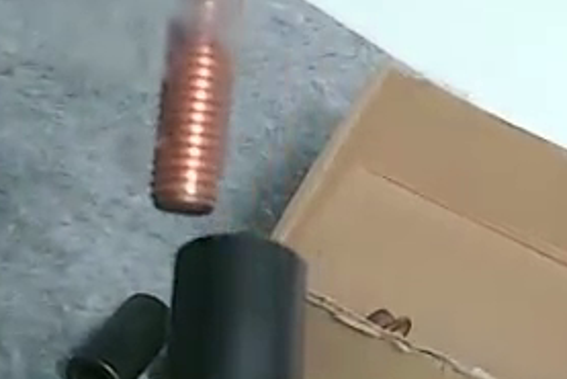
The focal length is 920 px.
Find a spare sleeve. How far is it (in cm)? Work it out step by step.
Pixel: (113, 347)
Endpoints: (99, 328), (142, 372)
Span in pixels = √((142 − 99)² + (372 − 328)²) = 62 px
Actual span ≈ 1.8 cm
Distance = focal length × actual span ÷ span in pixels = 920 × 1.8 ÷ 62 = 26.7 cm
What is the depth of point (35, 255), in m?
0.295
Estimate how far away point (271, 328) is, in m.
0.131
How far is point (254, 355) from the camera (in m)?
0.128
